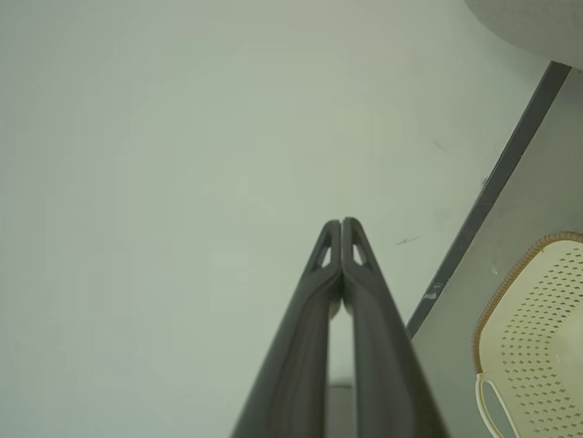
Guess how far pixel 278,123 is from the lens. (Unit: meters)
0.535 meters
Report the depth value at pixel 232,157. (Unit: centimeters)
55.3 centimeters
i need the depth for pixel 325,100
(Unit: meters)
0.508 meters
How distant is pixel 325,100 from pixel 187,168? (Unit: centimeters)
26.7 centimeters
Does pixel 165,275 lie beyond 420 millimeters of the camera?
Yes
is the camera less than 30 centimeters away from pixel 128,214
No
